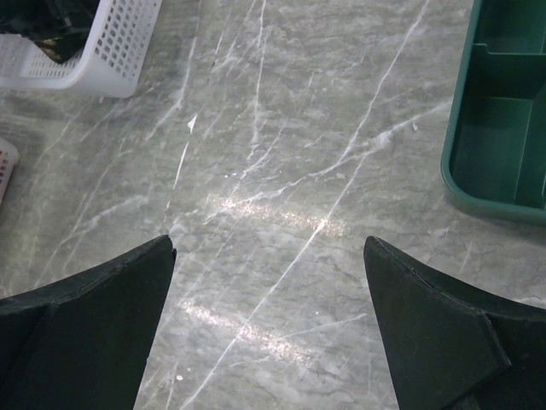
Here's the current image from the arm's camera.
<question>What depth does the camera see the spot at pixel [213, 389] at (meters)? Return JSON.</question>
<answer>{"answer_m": 0.344}</answer>
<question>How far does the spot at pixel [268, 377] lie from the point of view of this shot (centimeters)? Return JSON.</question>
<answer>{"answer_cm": 32.6}</answer>
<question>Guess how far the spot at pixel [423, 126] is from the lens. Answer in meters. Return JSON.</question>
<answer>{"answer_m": 0.318}</answer>
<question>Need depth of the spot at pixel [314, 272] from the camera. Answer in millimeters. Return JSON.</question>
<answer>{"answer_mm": 329}</answer>
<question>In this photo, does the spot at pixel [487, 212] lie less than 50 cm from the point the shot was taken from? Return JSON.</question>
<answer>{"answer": true}</answer>
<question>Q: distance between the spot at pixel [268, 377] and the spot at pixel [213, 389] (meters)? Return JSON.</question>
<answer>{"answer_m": 0.063}</answer>
